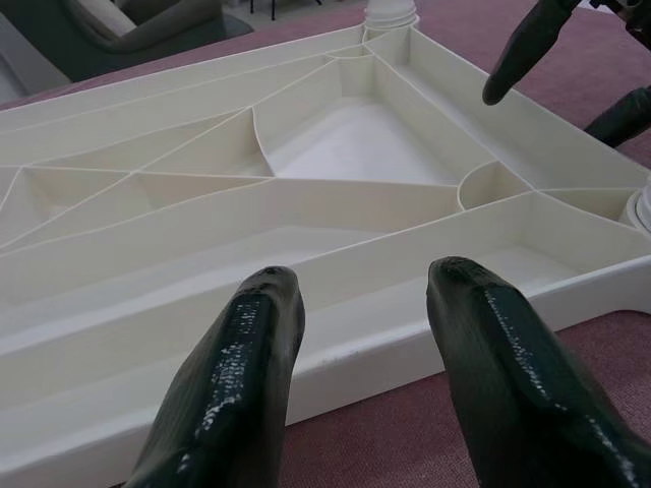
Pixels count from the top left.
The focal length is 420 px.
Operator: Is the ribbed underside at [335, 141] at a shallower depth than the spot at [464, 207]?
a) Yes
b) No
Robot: b
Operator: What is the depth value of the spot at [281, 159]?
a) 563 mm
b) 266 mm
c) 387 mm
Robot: b
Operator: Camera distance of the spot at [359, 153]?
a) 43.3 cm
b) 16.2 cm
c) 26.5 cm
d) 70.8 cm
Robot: c
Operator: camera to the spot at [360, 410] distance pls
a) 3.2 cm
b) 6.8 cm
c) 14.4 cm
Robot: c
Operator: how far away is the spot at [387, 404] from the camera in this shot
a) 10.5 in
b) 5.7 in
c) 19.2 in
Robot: b
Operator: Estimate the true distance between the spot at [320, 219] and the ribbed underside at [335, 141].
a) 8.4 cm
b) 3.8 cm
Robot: a
